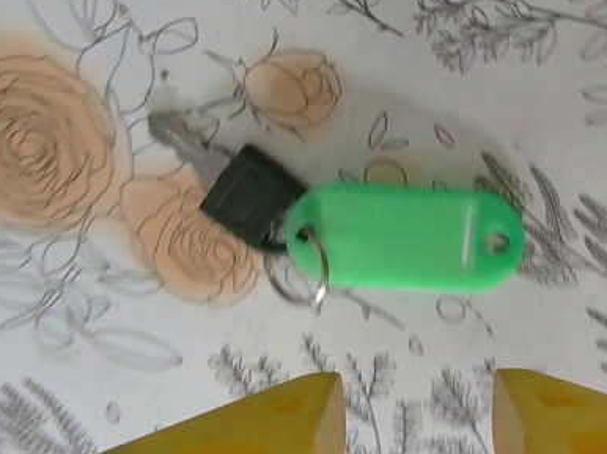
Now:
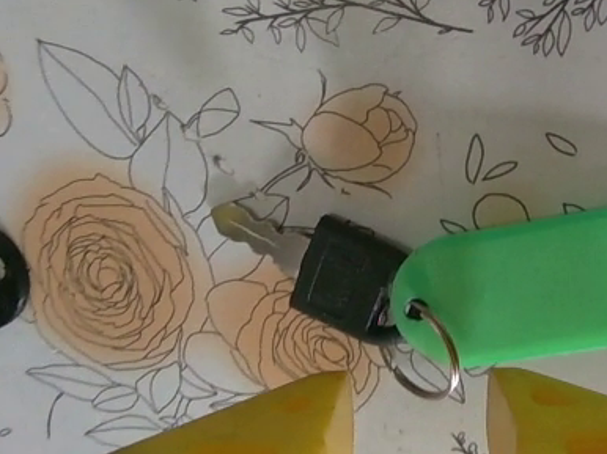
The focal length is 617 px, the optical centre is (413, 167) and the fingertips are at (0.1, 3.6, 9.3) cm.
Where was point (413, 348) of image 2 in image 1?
[292, 263]
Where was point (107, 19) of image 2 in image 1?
out of view
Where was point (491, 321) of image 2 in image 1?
[360, 255]
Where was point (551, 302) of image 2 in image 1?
[407, 250]
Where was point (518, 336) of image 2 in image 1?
[376, 271]
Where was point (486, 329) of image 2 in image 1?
[355, 260]
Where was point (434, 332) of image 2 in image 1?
[316, 255]
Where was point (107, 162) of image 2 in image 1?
[58, 48]
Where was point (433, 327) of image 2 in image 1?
[316, 251]
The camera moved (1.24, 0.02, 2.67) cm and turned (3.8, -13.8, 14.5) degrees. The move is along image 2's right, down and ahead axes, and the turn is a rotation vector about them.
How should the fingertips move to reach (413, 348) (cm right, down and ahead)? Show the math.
In image 1: (292, 263)
Lens distortion: small
Without the rotation = (292, 263) rotated by (-3.8, 13.8, -14.5) degrees = (473, 312)
Disparity in x = 473 − 413 = 60 px
Pixels from centre = 473 − 413 = 60 px
Depth = (focal length × move right − pixels from centre × move ahead) ÷ disparity = (617 × 1.24 − 60 × 2.67) ÷ 60 = (765.08 − 160.2) ÷ 60 = 604.88 ÷ 60 = 10.1 cm
Right of the camera = (x − centre x) × depth ÷ focal length = (413 − 413) × 10.1 ÷ 617 = 0.0 cm
Down from the camera = (y − centre y) × depth ÷ focal length = (348 − 167) × 10.1 ÷ 617 = 3.0 cm
Offset = (right, down, depth) − fingertips = (0.0, 3.0, 10.1) − (0.1, 3.6, 9.3) = (-0.1, -0.6, 0.8) cm
Would closing now pinch that exact spot? maybe
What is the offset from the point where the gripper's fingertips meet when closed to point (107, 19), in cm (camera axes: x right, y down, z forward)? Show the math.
In image 1: out of view, so can't triangulate
Depth ≈ 10.4 cm
Right of the camera = (x − centre x) × depth ÷ focal length = (107 − 413) × 10.4 ÷ 617 = -5.2 cm
Down from the camera = (y − centre y) × depth ÷ focal length = (19 − 167) × 10.4 ÷ 617 = -2.5 cm
Offset = (right, down, depth) − fingertips = (-5.2, -2.5, 10.4) − (0.1, 3.6, 9.3) = (-5.3, -6.1, 1.1) cm
Would closing now pinch that exact spot? no
